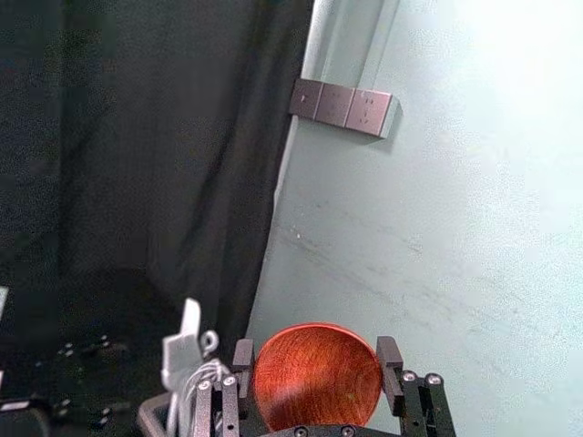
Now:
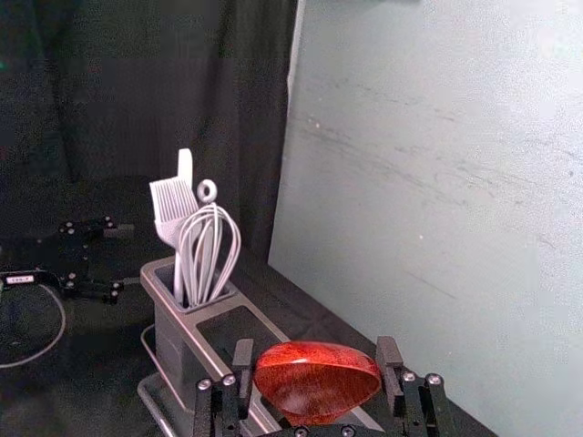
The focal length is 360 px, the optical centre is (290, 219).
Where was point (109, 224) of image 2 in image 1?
[105, 343]
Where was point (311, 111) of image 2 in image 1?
[294, 223]
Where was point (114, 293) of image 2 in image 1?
[103, 421]
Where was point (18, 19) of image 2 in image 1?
[46, 138]
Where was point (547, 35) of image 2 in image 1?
[490, 197]
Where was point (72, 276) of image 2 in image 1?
[65, 402]
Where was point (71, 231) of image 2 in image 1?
[69, 353]
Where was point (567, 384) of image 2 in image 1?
out of view
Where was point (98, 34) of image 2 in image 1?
[112, 149]
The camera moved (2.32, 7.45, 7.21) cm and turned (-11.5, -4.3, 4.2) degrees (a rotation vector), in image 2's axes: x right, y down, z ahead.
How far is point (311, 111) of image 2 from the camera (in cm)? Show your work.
Match in image 1: (294, 223)
Lens distortion: small
Corrected for the turn = (294, 223) rotated by (11.5, 4.3, -4.2) degrees = (319, 148)
Shift in y = 148 − 111 = 37 px
Pixels from centre = 148 − 219 = -71 px
Depth = (focal length × move down − pixels from centre × move ahead) / shift = (360 × 7.45 − (-71) × 7.21) / 37 = (2682 − (-511.91)) / 37 = 3193.91 / 37 = 86.3 cm
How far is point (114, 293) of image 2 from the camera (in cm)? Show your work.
Match in image 1: (103, 421)
Lens distortion: small
Corrected for the turn = (103, 421) rotated by (11.5, 4.3, -4.2) degrees = (161, 340)
Shift in x = 161 − 114 = 47 px
Pixels from centre = 161 − 290 = -129 px
Depth = (focal length × move right − pixels from centre × move ahead) / shift = (360 × 2.32 − (-129) × 7.21) / 47 = (835.2 − (-930.09)) / 47 = 1765.29 / 47 = 37.6 cm
